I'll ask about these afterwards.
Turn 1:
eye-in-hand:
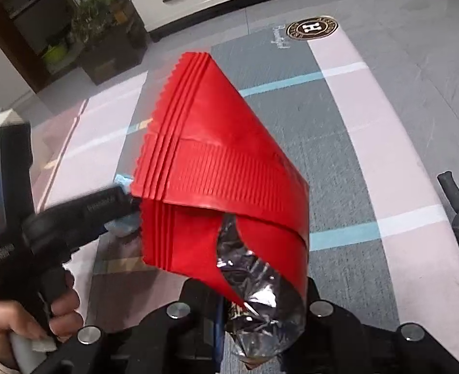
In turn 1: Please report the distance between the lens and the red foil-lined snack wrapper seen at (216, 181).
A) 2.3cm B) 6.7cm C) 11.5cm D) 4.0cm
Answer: B
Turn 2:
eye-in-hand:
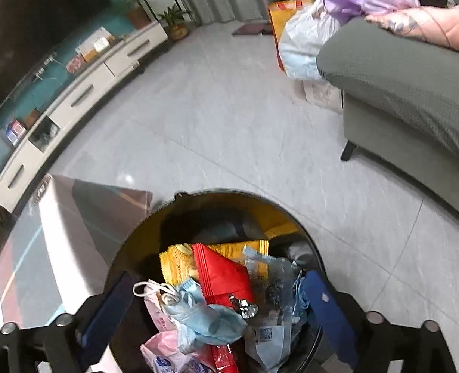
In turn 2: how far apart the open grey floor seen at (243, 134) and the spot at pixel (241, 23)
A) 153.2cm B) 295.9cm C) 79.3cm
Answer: A
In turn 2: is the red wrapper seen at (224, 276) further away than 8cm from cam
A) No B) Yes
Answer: B
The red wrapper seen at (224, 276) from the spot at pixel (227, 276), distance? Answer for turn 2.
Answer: 0.2cm
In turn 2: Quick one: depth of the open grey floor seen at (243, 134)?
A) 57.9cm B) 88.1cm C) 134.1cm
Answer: B
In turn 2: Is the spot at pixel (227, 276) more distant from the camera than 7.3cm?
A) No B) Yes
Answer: B
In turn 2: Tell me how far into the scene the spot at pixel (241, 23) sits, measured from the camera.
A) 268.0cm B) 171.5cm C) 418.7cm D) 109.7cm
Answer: B
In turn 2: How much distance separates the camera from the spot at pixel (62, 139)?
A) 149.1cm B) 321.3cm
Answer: A
